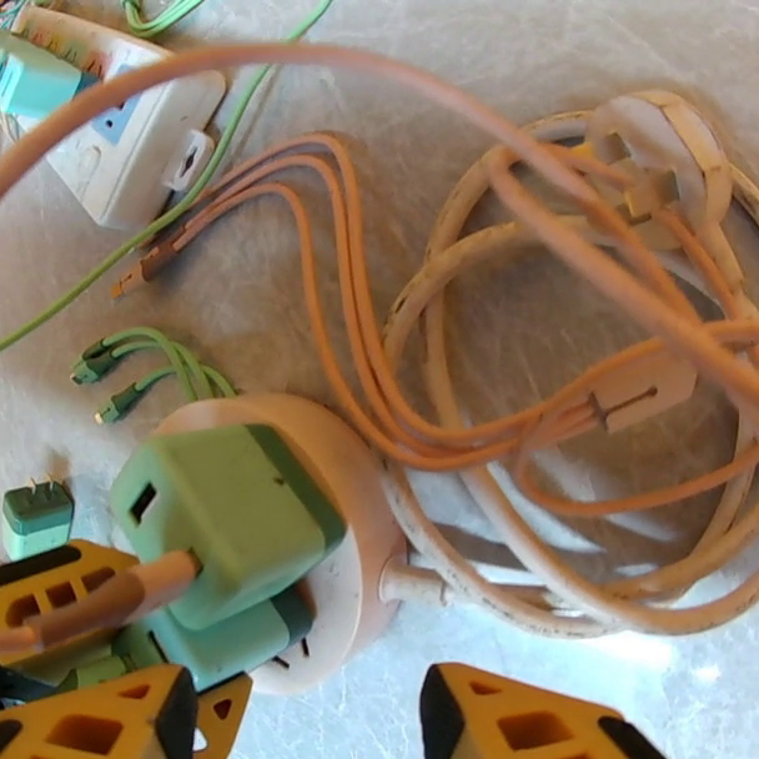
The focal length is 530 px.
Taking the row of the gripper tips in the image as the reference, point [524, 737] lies below it.
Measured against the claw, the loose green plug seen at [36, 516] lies left.
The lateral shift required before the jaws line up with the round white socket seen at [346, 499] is 0.008m right.
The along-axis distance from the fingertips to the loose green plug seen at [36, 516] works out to 0.154m.
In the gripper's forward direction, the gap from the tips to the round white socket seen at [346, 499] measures 0.053m.
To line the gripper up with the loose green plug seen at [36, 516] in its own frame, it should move 0.158m left and 0.095m down.
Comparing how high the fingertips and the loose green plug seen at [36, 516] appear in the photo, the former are lower.
